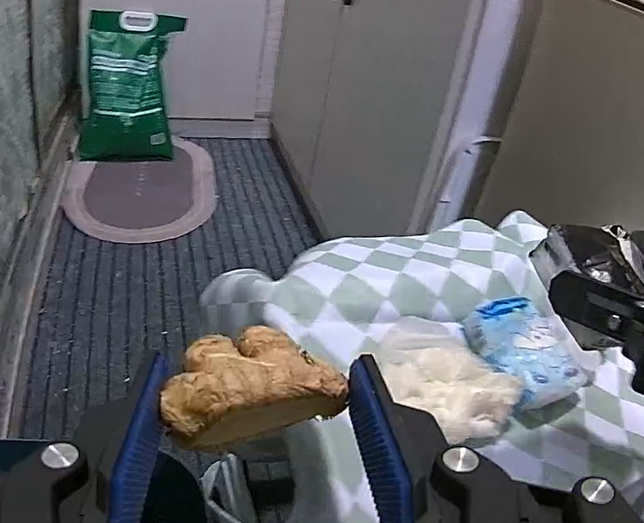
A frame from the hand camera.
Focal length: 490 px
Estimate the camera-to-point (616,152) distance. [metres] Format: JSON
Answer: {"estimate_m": 0.423}
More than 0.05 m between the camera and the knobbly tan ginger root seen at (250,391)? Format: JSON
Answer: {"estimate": true}
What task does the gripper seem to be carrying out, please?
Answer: Picking up or moving a food item
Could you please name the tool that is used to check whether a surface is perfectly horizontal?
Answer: A spirit level
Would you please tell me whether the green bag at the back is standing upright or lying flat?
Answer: The green bag is standing upright.
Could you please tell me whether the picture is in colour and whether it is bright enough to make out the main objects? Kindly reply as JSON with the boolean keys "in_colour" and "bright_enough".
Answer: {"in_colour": true, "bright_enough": true}
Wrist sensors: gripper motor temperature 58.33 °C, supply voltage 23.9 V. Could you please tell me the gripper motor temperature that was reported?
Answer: The gripper motor temperature was reported as 58.33 °C.
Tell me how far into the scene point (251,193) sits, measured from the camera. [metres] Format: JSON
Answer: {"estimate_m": 1.231}
